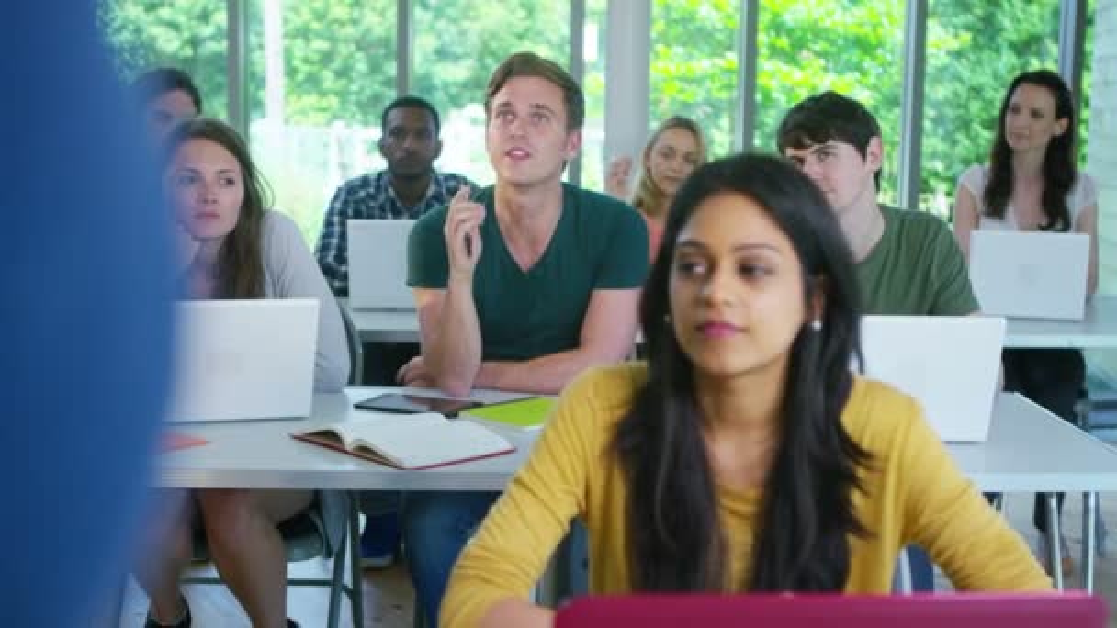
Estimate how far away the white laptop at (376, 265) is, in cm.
420.7
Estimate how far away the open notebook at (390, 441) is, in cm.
246.5
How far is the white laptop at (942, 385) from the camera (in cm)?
237.3
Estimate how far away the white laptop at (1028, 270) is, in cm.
405.5
